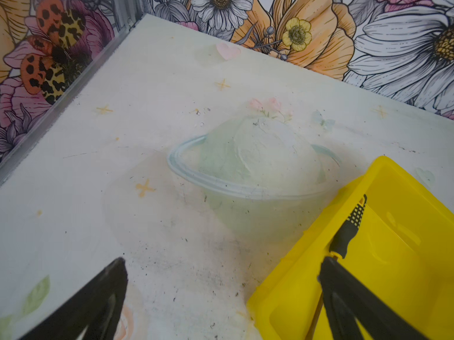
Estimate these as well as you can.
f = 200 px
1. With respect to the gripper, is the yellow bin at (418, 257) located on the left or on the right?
right
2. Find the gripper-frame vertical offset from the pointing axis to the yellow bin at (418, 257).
Down by 135 mm.
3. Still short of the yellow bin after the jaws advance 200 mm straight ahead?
No.
